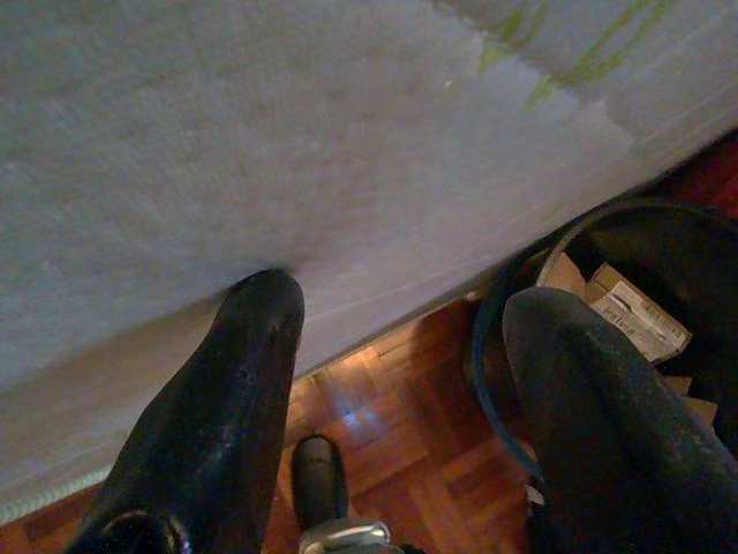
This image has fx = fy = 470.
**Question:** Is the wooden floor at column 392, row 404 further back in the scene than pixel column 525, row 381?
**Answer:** yes

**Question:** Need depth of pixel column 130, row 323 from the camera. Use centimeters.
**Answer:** 8.8 cm

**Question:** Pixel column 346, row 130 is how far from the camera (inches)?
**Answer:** 2.7 in

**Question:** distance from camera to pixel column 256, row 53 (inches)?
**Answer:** 2.0 in

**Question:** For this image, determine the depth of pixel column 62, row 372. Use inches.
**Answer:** 3.8 in

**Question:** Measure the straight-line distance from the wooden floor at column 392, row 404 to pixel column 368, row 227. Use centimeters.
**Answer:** 54.5 cm

